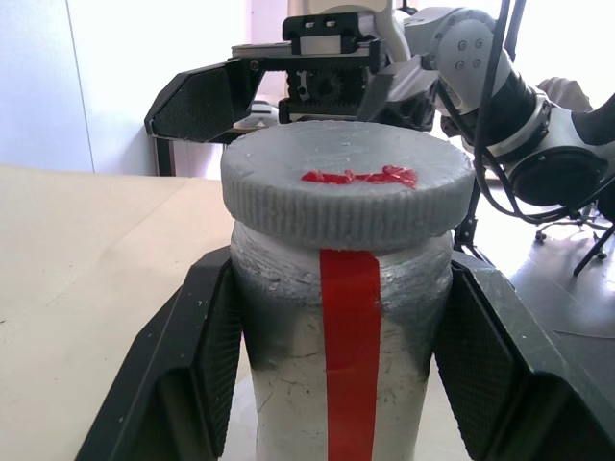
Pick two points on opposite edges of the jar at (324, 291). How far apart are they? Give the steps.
Physical size ≈ 4.1 cm
Endpoints: (240, 291), (448, 291)
Size in pixels = 448 - 240 = 208 px
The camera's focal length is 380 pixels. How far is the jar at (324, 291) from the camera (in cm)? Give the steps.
Depth = focal length × physical size / size in pixels = 380 × 4.1 / 208 = 7.5 cm
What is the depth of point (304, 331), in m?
0.07
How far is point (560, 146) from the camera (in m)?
0.28
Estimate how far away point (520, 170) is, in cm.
30.2
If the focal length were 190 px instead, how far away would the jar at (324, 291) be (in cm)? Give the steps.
Depth = focal length × physical size / size in pixels = 190 × 4.1 / 208 = 3.7 cm
